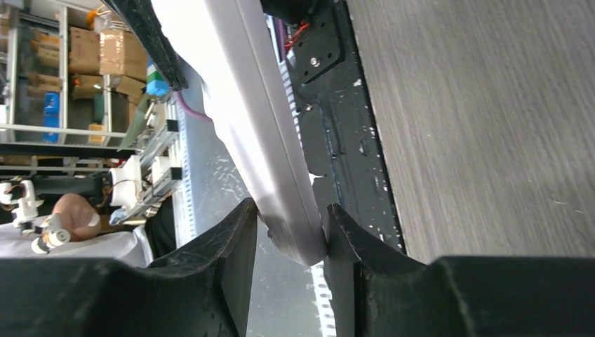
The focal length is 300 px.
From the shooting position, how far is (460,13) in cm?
24.1

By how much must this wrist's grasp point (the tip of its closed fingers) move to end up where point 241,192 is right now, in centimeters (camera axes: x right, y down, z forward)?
(-9.2, 2.1, 34.4)

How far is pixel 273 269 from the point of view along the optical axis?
42.7cm

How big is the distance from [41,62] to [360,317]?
3.398 meters

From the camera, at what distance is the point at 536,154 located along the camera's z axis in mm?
203

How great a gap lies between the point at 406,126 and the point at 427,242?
4.13 inches

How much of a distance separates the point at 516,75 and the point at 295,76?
9.61 inches

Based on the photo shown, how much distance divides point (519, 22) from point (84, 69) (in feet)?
10.586

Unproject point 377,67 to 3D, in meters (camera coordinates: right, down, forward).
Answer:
(0.078, -0.102, 0.302)

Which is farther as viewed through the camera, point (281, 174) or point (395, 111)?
point (395, 111)

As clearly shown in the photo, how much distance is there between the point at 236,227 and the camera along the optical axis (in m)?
0.100

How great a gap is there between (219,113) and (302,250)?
6.3 centimetres

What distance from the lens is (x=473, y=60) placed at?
0.768ft

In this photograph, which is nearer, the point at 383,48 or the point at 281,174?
the point at 281,174

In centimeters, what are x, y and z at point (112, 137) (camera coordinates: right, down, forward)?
(-161.3, -27.3, 260.1)

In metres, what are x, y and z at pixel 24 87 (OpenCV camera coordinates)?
(-2.193, -0.654, 2.395)

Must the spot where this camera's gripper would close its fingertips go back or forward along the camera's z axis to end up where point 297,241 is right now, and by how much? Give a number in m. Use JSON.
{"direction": "back", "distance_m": 0.031}

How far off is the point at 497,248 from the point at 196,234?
1.816 ft

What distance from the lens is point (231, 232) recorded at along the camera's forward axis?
0.312ft

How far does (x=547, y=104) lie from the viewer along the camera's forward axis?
7.82 inches

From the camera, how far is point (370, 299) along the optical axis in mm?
59

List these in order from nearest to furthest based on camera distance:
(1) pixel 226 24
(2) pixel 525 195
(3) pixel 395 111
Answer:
1. (1) pixel 226 24
2. (2) pixel 525 195
3. (3) pixel 395 111

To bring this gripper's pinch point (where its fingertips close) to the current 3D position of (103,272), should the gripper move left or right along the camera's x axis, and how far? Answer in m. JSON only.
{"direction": "left", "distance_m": 0.019}

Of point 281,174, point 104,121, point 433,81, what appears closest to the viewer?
point 281,174

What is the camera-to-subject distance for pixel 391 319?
5.7 centimetres

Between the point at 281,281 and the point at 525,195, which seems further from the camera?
the point at 281,281

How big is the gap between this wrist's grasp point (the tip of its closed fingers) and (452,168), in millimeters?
161
